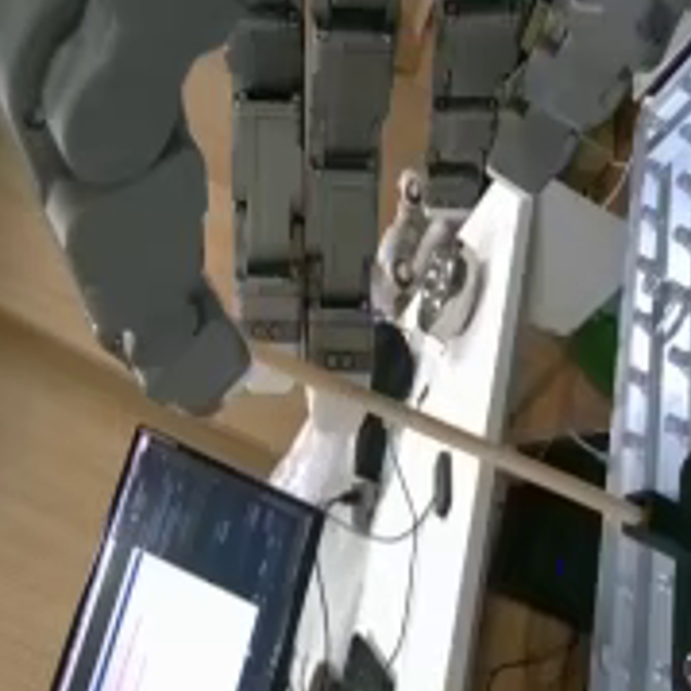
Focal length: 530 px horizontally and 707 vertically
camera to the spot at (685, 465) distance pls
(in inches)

Approximately 8.1in.

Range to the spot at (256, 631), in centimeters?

I'd estimate 80.4cm.

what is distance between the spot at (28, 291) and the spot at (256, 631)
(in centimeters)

Close to 206.9cm.

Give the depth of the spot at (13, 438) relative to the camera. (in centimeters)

It's 230.3cm away.

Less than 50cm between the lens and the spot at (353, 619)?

No

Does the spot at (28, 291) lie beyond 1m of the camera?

Yes

